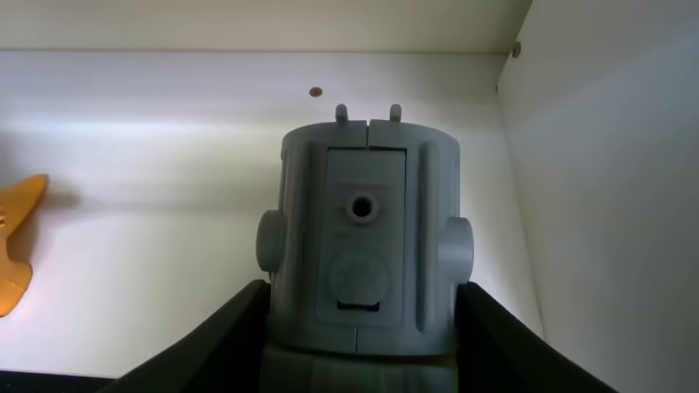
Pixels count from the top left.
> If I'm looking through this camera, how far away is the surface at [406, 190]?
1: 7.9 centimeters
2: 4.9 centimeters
1
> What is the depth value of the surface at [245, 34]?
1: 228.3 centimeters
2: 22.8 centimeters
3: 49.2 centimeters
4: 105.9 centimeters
2
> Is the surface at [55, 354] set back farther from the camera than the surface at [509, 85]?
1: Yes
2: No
2
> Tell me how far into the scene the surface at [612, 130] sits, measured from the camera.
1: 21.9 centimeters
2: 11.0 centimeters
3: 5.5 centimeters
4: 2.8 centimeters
2
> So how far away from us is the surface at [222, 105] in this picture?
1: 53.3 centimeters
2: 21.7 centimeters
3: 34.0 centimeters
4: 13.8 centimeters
2
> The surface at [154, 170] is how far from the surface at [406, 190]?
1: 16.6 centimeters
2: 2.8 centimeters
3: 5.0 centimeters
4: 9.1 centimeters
1
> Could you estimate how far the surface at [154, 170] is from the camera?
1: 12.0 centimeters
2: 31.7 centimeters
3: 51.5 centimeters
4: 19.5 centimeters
4
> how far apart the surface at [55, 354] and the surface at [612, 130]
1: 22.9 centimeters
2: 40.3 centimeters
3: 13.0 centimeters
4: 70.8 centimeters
1
